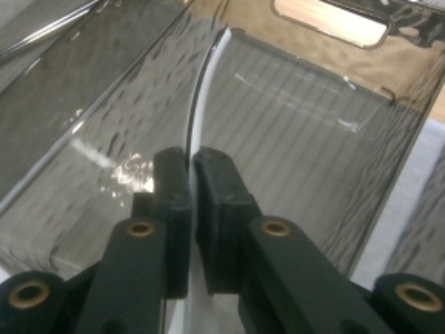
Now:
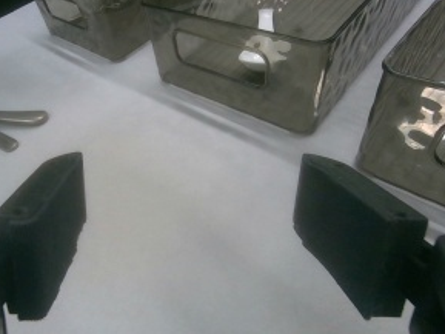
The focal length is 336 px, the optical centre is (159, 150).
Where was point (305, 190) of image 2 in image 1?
on the gripper
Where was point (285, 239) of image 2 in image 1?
out of view
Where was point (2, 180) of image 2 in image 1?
out of view
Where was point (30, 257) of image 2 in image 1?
on the gripper
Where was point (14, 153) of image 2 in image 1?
out of view
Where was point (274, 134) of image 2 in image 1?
out of view
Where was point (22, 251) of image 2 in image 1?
on the gripper
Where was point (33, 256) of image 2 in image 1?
on the gripper
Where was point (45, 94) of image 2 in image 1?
out of view
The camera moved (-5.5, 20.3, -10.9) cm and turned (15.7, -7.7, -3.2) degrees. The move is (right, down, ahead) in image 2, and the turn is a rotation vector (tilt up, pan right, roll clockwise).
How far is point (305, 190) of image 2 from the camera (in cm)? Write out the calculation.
Match in image 1: it moves with the camera, so can't triangulate
Depth ≈ 9.3 cm
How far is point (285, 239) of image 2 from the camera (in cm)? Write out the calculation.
Match in image 1: out of view, so can't triangulate
Depth ≈ 19.4 cm
